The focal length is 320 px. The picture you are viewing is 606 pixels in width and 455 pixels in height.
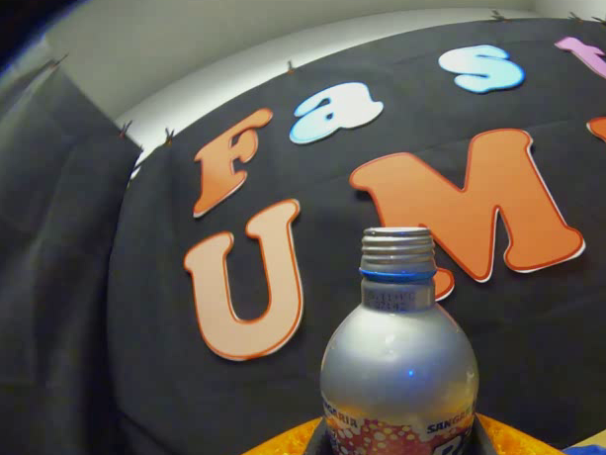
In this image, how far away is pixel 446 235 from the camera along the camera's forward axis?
471 mm

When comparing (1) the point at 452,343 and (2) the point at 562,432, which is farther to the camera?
(2) the point at 562,432

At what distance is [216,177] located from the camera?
83.3cm

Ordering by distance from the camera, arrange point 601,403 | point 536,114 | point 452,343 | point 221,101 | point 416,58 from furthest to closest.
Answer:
point 221,101 → point 416,58 → point 536,114 → point 601,403 → point 452,343

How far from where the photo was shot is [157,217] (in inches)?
33.64

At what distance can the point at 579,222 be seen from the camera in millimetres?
392

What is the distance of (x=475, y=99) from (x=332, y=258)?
1.668 feet

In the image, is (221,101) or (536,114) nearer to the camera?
(536,114)

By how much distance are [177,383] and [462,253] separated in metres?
0.652

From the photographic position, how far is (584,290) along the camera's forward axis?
353 mm

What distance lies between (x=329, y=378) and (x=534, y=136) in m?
0.651

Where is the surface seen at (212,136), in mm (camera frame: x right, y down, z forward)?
(-300, -326, 940)

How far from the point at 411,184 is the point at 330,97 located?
1.344 feet

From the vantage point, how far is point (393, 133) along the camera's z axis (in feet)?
2.053

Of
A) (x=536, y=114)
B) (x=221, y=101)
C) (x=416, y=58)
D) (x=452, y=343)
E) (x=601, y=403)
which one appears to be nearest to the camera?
(x=452, y=343)

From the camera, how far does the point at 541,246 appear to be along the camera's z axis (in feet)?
1.323

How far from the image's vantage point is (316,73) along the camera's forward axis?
34.19 inches

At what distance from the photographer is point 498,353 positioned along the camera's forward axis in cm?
37.2

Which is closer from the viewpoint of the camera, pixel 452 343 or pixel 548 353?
pixel 452 343

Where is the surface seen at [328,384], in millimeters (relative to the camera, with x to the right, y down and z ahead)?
(6, 58, 92)

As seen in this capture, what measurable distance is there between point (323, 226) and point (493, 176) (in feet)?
1.078

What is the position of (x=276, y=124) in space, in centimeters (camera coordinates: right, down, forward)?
(-8.7, -31.8, 82.4)

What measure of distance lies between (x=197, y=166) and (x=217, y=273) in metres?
0.412
